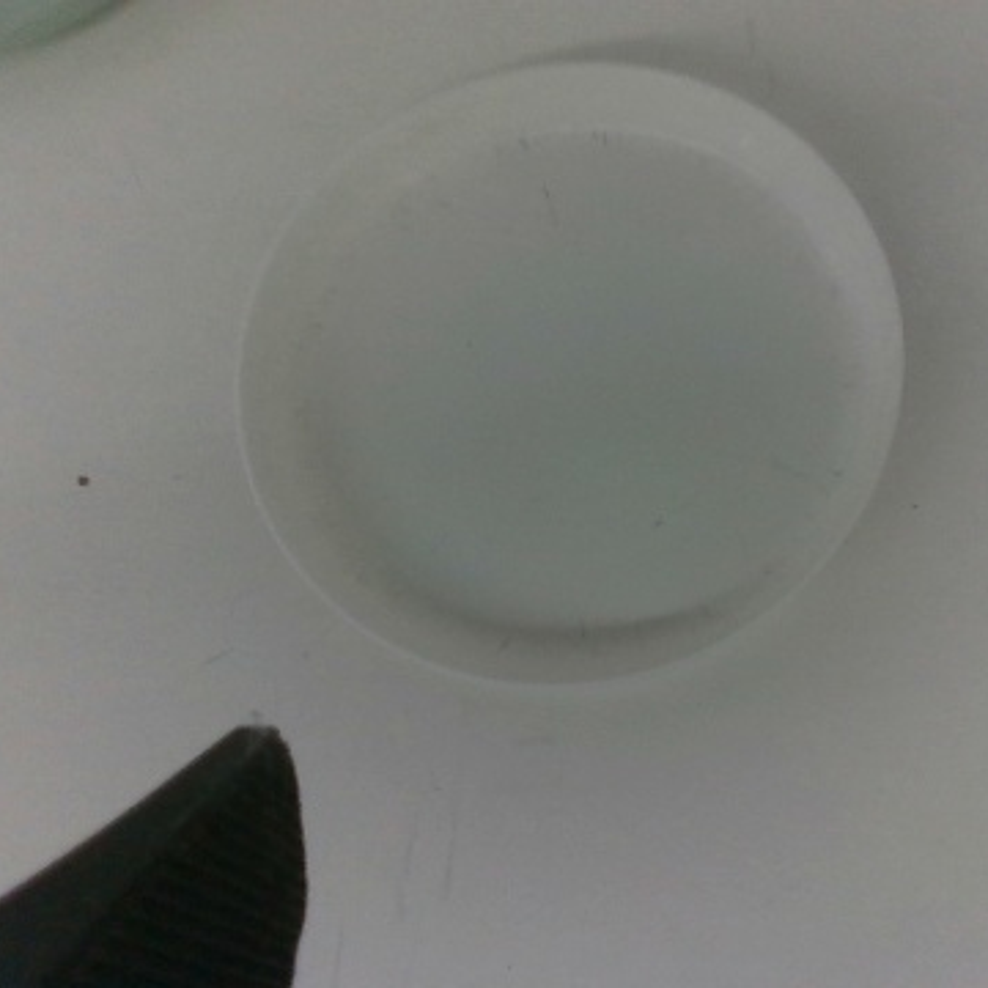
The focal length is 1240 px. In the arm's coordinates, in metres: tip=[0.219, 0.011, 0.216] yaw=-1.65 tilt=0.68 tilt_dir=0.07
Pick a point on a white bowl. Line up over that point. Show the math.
White bowl: at (572, 371)
Where the gripper would land: (735, 869)
Offset right in the image ≈ -0.044 m
Offset up in the image ≈ 0.141 m
Image right, in the arm's axes = (cos(yaw), sin(yaw)) = (cos(-1.65), sin(-1.65)) = (-0.079, -0.997)
Image up, in the arm's axes = (-sin(yaw), cos(yaw)) = (0.997, -0.079)
Move = offset right * image right + offset up * image up = -0.044 * (-0.079, -0.997) + 0.141 * (0.997, -0.079) = (0.144, 0.033) m
Target = tip + move = (0.219, 0.011) + (0.144, 0.033) = (0.363, 0.044) m
Length of the move = sqrt(0.144^2 + 0.033^2) = 0.148 m
Lined up before the move (within 0.02 m)? 0.148 >= 0.02, so no
